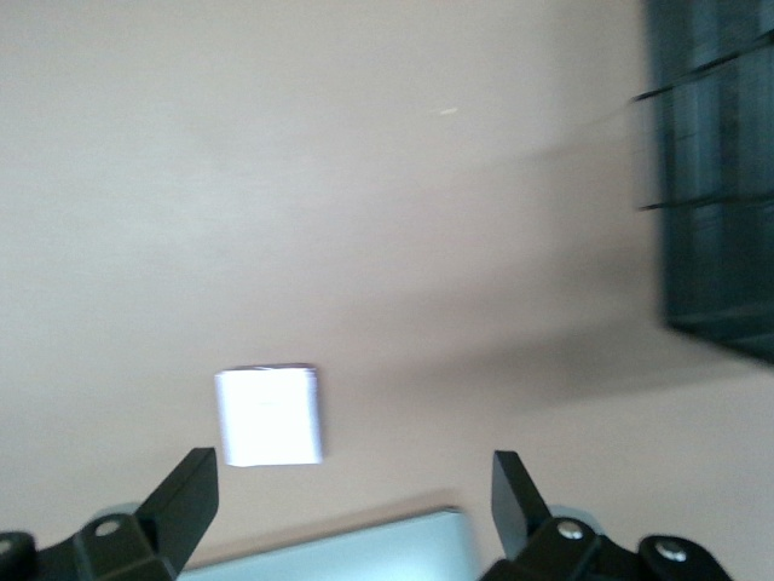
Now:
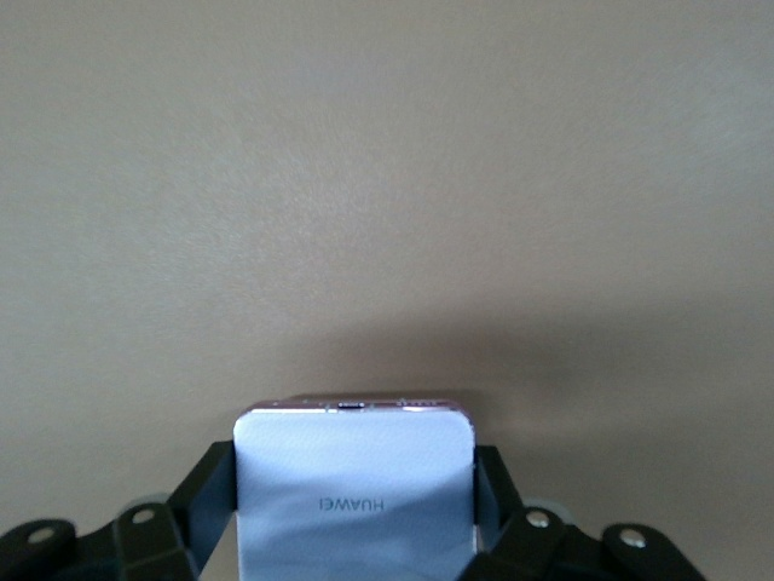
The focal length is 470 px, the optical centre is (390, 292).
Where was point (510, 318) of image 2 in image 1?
[329, 332]
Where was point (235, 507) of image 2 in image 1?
on the gripper
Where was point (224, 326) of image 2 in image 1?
[205, 340]
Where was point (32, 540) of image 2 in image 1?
on the gripper
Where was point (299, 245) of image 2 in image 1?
[235, 304]
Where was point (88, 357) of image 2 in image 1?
[146, 355]
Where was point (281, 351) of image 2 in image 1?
[231, 350]
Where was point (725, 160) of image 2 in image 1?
[418, 262]
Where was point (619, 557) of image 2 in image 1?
on the gripper
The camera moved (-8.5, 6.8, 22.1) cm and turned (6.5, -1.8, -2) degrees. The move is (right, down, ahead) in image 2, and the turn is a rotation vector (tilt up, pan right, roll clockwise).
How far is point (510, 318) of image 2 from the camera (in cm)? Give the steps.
Match in image 1: (329, 332)
Lens distortion: small
Corrected for the turn = (329, 332) rotated by (-6.5, 1.8, 2) degrees = (341, 384)
Parallax in x = 341 − 510 = -169 px
Pixels from centre = 341 − 390 = -49 px
Depth = (focal length × move right − pixels from centre × move ahead) ÷ parallax = (470 × (-8.5) − (-49) × 22.1) ÷ (-169) = (-3995 − (-1082.9)) ÷ (-169) = -2912.1 ÷ (-169) = 17.2 cm
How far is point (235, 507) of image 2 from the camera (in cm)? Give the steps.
Match in image 1: it moves with the camera, so can't triangulate
Estimated depth ≈ 15.1 cm
